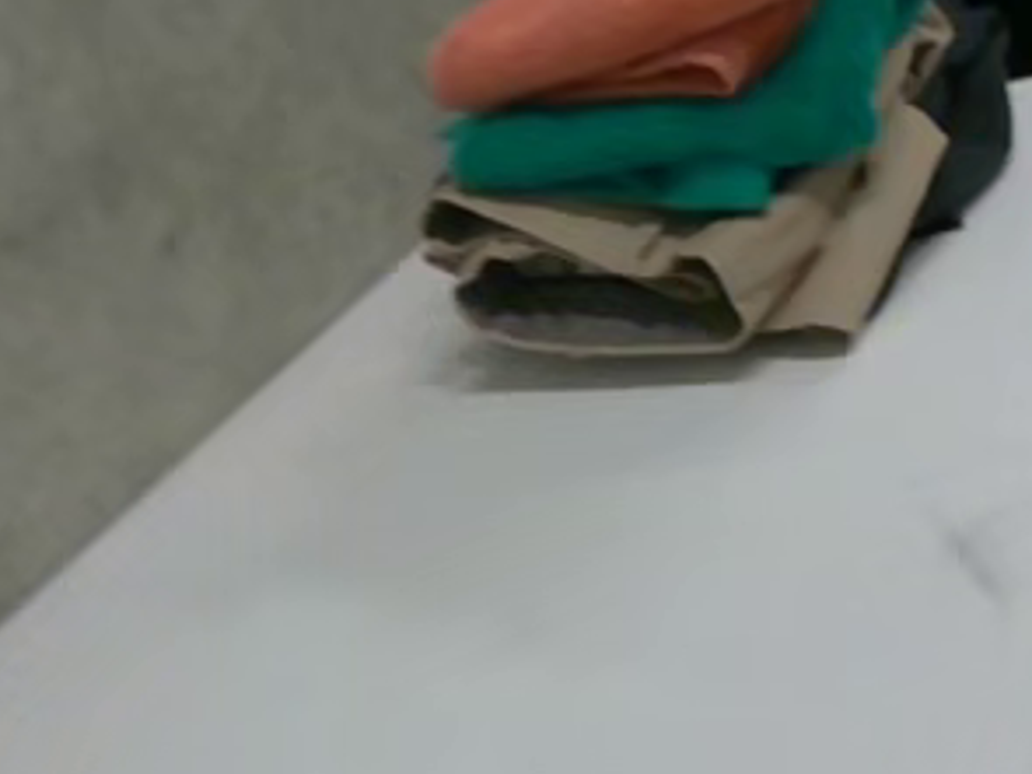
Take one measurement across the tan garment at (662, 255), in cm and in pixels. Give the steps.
Physical size ~ 23.1 cm
Edges: (472, 324), (939, 156)
Apparent size = sqrt((939 - 472)**2 + (324 - 156)**2) = 496 px
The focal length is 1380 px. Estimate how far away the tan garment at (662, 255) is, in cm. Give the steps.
Depth = focal length * physical size / apparent size = 1380 * 23.1 / 496 = 64.3 cm
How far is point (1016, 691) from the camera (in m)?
0.372
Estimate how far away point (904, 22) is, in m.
0.617
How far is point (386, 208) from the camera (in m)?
0.965
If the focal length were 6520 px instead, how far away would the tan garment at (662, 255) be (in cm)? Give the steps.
Depth = focal length * physical size / apparent size = 6520 * 23.1 / 496 = 303.7 cm
